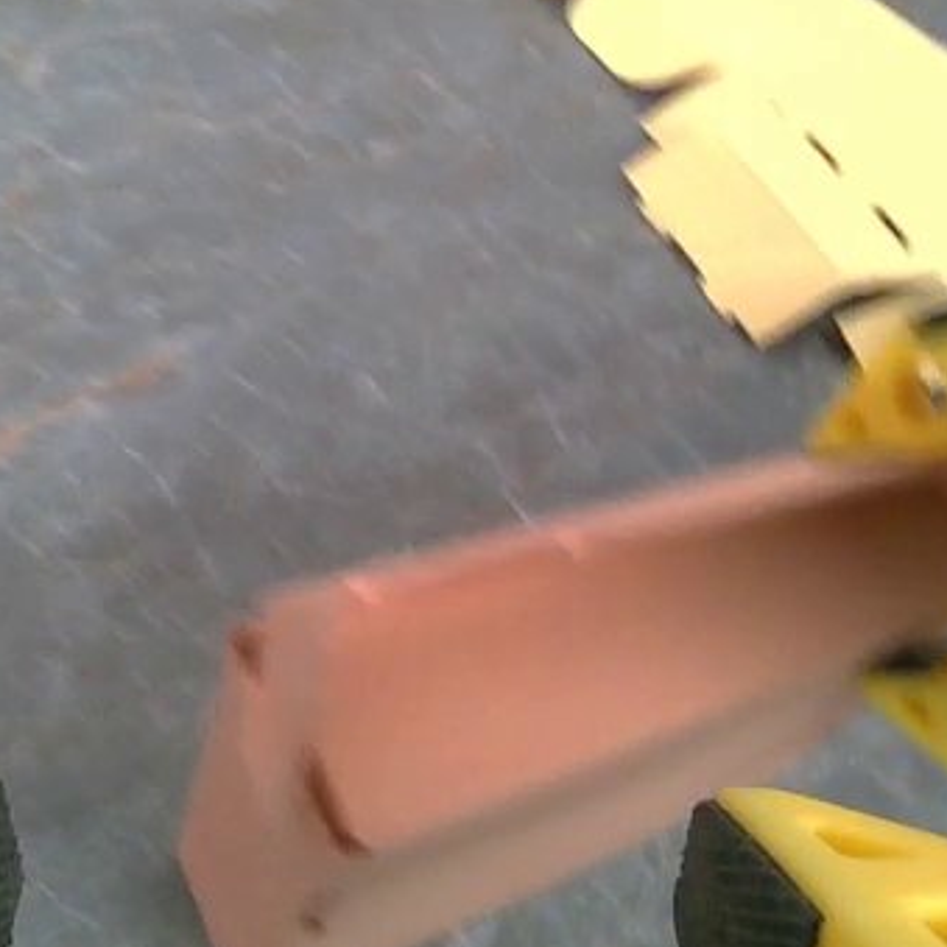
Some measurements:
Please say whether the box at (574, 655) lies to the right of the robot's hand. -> Yes
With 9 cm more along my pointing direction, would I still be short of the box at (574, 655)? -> No
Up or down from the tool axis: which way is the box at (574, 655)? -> Down
